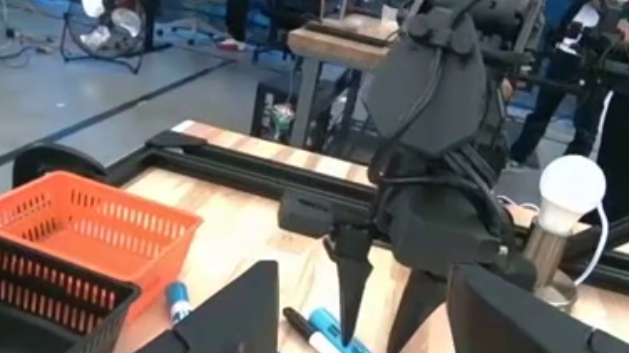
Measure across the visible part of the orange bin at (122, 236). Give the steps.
Real size ≈ 15.3 cm
Edge pixels: (22, 185), (176, 276)
Size in pixels = √((176 − 22)² + (276 − 185)²) = 179 px
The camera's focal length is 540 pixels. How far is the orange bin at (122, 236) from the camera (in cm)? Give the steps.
Depth = focal length × real size ÷ size in pixels = 540 × 15.3 ÷ 179 = 46.2 cm
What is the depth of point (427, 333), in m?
0.472
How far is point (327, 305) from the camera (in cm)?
48.1
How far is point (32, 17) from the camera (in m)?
4.322
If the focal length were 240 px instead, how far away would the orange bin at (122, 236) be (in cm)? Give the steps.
Depth = focal length × real size ÷ size in pixels = 240 × 15.3 ÷ 179 = 20.5 cm
